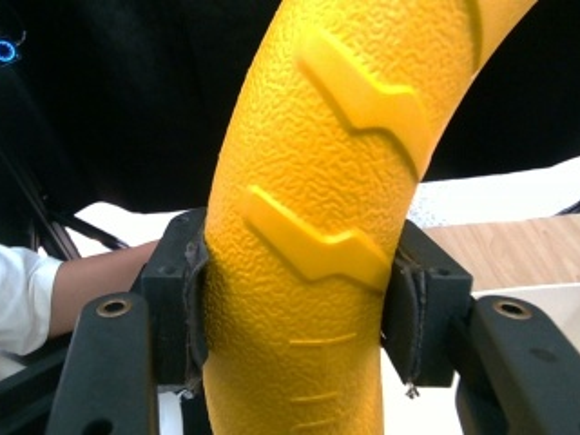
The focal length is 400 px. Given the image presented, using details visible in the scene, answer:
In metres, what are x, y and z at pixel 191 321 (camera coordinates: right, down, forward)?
(-0.018, 0.019, 0.071)

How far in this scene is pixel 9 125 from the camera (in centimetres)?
111.7

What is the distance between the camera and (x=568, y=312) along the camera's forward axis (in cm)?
29.2

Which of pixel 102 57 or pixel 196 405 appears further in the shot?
pixel 102 57

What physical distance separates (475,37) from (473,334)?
50 mm

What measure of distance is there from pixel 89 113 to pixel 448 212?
1202mm

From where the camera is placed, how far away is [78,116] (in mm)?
1201

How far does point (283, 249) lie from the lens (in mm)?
71

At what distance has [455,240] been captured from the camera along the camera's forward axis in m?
0.53

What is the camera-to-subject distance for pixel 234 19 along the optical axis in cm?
102.8

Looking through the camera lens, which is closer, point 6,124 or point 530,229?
point 530,229

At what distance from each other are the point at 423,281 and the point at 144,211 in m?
1.52

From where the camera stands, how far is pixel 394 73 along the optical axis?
0.207ft

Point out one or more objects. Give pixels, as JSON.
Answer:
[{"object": "yellow ring", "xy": [316, 225]}]

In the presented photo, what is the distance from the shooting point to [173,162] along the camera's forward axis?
130.8cm

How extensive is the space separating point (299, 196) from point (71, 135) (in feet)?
4.61

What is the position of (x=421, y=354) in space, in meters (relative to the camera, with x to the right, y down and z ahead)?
(0.025, 0.026, 0.076)

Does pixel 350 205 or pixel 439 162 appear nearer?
pixel 350 205
